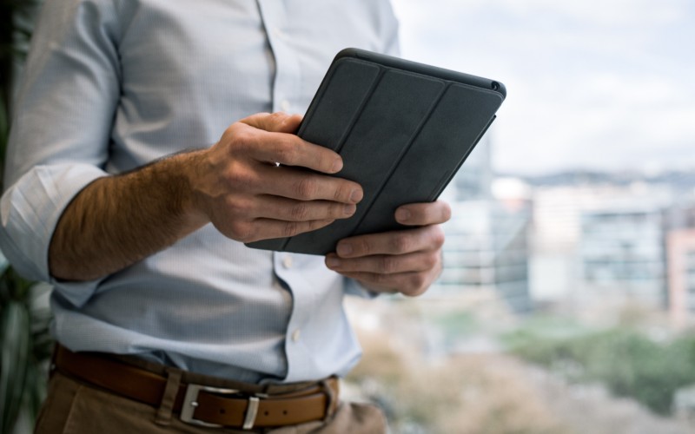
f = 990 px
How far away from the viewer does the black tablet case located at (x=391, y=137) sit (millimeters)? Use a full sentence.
The black tablet case located at (x=391, y=137) appears at a camera distance of 827mm.
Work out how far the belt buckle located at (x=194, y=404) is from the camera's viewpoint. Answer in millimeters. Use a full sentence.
The distance between the lens and the belt buckle located at (x=194, y=404) is 965mm.
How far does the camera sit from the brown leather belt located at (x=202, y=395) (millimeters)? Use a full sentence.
The brown leather belt located at (x=202, y=395) is at a depth of 968mm.
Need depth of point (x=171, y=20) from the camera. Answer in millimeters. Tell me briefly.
The camera's distance to point (x=171, y=20) comes out to 1024mm.
